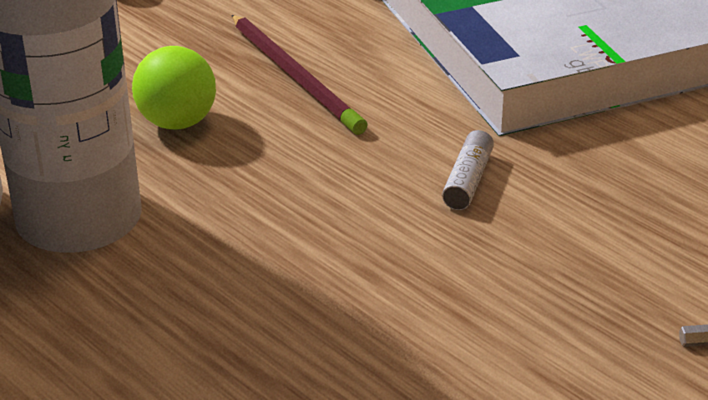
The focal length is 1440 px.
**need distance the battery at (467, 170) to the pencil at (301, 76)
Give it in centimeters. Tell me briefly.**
They're about 12.8cm apart.

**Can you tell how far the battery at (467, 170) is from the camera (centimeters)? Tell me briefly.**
68.8cm from the camera.

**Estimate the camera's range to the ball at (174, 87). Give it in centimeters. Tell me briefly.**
Its depth is about 71.5cm.

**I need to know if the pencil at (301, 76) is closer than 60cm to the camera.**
nope

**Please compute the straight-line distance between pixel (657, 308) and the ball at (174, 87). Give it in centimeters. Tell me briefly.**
I get 26.1cm.

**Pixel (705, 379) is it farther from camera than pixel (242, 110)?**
nope

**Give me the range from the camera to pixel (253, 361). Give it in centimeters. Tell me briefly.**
60.2cm from the camera.

